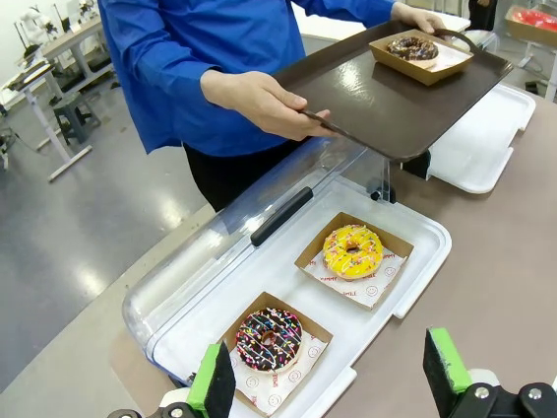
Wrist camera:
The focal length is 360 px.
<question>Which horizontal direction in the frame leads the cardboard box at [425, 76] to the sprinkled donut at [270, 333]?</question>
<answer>left</answer>
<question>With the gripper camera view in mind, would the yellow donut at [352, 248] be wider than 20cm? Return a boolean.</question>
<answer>false</answer>
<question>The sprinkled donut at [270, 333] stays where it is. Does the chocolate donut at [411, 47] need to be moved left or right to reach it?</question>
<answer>left</answer>
